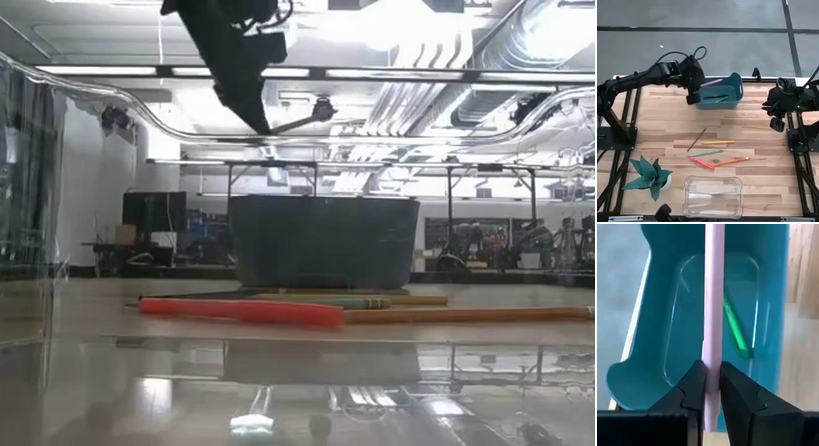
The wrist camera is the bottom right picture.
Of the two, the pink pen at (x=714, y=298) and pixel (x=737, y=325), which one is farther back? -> Pixel (x=737, y=325).
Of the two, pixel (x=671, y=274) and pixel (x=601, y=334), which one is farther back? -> Pixel (x=601, y=334).
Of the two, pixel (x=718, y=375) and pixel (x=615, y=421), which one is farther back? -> Pixel (x=718, y=375).
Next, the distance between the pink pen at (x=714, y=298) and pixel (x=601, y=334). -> Approximately 1530 millimetres.
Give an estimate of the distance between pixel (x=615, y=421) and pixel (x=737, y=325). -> Approximately 284 millimetres.
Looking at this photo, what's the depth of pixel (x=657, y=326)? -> Approximately 308 millimetres.
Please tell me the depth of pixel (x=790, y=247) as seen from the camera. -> Approximately 328 millimetres.
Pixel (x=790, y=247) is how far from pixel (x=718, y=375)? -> Approximately 303 millimetres.
